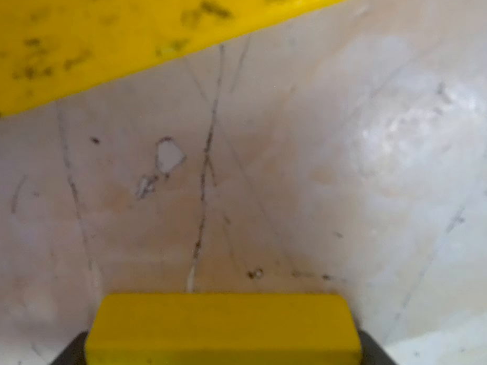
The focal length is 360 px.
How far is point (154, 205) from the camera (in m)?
0.08
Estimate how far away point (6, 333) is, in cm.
9.8
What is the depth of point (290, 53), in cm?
6.6
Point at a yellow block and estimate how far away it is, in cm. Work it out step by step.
Location: (198, 362)
Edges: (87, 363), (359, 364)
Size in the image = √((359 - 87)² + (364 - 363)²) = 272 px
True size ≈ 6.1 cm
Depth = focal length · true size / size in the image = 360 · 6.1 / 272 = 8.1 cm
